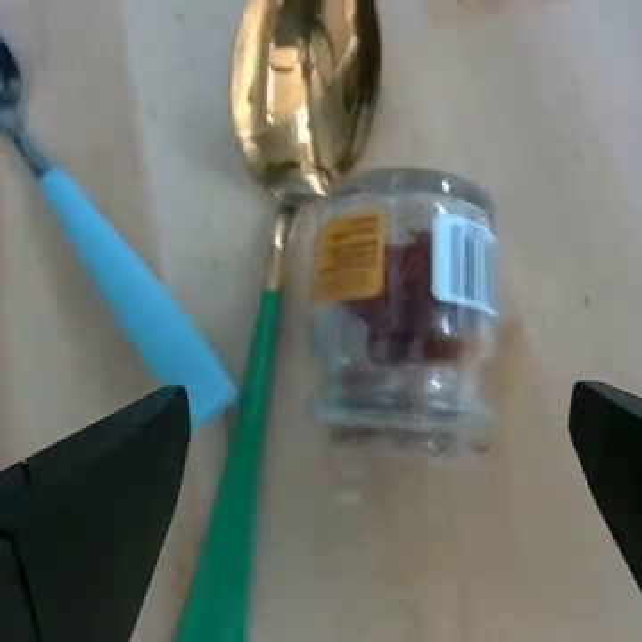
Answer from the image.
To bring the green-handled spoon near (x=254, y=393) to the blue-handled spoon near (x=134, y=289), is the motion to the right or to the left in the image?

Left.

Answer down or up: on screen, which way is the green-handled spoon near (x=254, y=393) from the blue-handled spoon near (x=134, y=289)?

Down.

